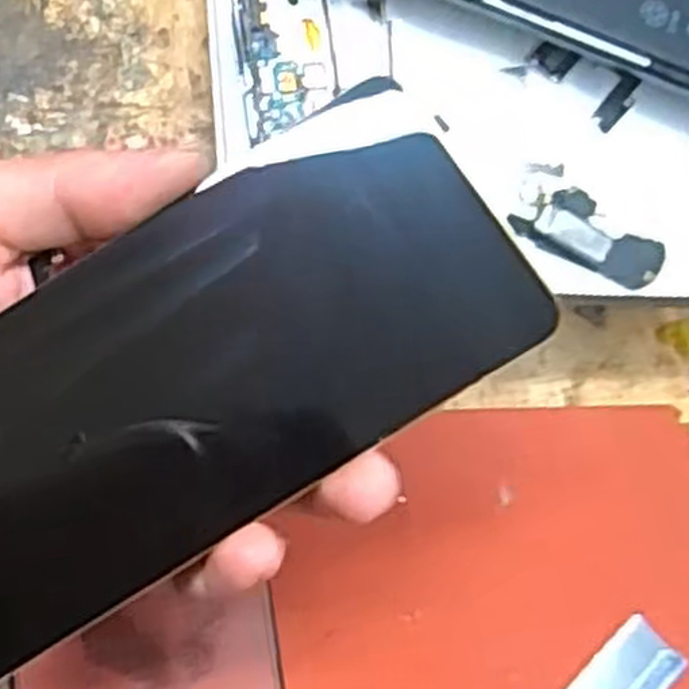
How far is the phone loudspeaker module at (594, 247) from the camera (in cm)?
28.6
